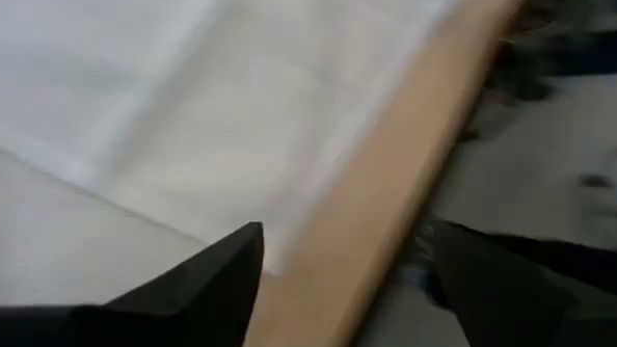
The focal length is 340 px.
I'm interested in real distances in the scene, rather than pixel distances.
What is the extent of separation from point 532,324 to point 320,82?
0.536 feet

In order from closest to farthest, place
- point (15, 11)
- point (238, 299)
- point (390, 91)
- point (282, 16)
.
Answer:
point (238, 299)
point (15, 11)
point (282, 16)
point (390, 91)

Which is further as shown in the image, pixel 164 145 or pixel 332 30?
pixel 332 30

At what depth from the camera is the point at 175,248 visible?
17.4 centimetres

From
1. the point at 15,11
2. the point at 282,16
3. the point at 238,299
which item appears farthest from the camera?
the point at 282,16

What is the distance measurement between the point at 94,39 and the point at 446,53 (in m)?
0.21

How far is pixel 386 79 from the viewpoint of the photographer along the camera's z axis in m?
0.21

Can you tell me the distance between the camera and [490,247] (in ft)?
0.27

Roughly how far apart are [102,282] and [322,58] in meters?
0.17

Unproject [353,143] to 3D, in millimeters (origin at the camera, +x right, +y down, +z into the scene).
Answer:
(28, -18, 208)

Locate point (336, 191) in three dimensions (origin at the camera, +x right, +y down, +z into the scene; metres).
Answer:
(0.017, 0.011, 0.205)

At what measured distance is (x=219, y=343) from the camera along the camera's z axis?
7.2 centimetres

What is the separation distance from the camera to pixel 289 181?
19.4 centimetres

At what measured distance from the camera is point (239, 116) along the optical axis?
0.18 metres

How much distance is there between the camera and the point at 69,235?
0.515 ft

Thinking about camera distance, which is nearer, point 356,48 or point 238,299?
point 238,299

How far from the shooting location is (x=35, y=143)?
152mm

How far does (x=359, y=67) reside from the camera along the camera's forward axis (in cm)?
20.8

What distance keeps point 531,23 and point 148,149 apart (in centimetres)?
27.5

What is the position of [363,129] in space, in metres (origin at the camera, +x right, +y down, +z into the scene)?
(0.034, -0.028, 0.210)

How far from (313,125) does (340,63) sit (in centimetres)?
4.1

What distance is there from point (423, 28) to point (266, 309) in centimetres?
20.4

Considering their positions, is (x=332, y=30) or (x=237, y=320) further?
(x=332, y=30)
